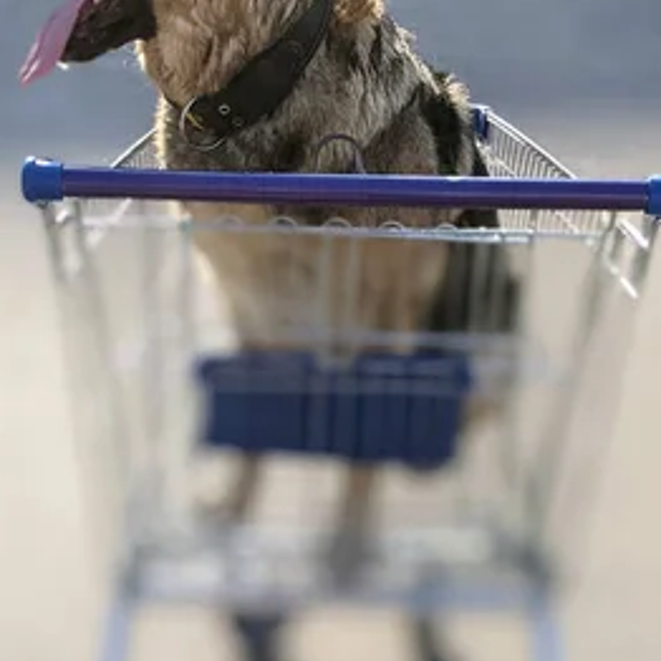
The width of the black dog collar is 0.04 m.
In camera coordinates, the german shepherd dog located at <261, 69> has a depth of 1.57 m.
The span of the black dog collar along its longest direction is 0.15 m.
